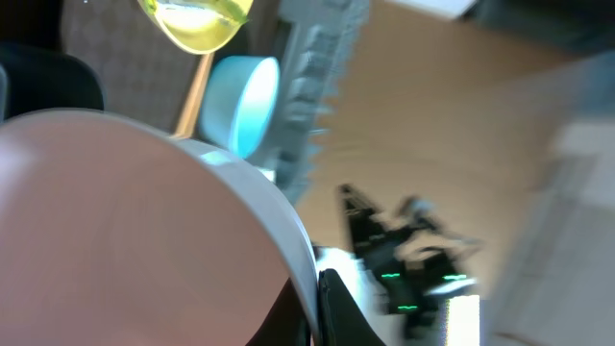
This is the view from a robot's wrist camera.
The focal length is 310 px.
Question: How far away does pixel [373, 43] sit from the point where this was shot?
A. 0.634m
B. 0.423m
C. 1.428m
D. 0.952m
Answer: D. 0.952m

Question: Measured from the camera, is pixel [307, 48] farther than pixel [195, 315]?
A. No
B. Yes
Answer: B. Yes

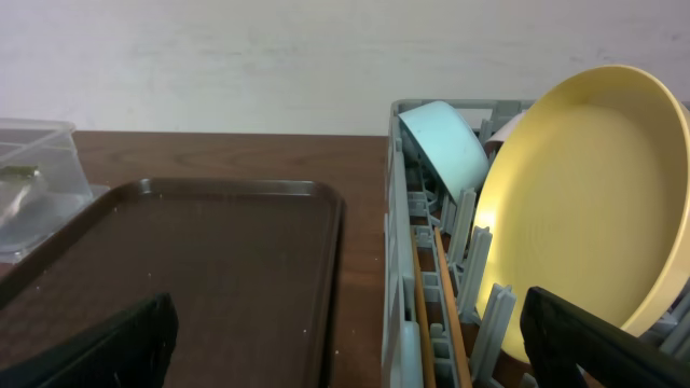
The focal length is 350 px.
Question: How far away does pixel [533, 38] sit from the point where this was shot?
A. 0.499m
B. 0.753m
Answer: A. 0.499m

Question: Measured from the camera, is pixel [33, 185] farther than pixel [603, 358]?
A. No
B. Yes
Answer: B. Yes

